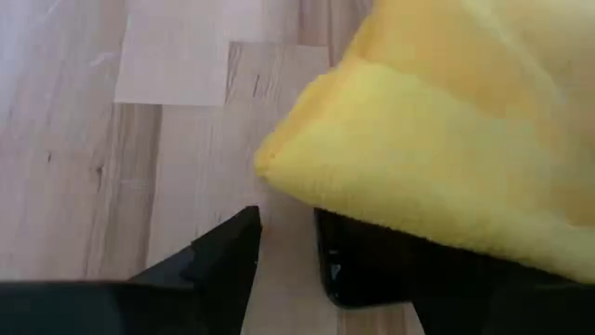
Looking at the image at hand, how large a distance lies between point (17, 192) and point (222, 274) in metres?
0.089

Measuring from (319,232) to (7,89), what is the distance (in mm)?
127

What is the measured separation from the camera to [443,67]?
9.1 cm

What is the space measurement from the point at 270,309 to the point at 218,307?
4.2 cm

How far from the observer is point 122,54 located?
118mm

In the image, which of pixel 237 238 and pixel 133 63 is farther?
pixel 133 63

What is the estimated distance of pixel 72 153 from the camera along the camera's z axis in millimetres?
108

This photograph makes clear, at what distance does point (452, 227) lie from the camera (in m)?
0.070

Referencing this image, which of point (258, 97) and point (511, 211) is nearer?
point (511, 211)

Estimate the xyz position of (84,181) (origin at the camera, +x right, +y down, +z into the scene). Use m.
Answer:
(-0.077, 0.004, 0.107)

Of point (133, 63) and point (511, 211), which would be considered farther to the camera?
point (133, 63)

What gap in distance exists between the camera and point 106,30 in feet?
0.393

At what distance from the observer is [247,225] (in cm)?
8.8

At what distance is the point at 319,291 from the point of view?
10.9 cm

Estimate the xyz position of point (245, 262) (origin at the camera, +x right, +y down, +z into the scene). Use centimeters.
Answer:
(-1.5, 2.6, 8.5)

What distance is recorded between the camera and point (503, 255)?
67mm
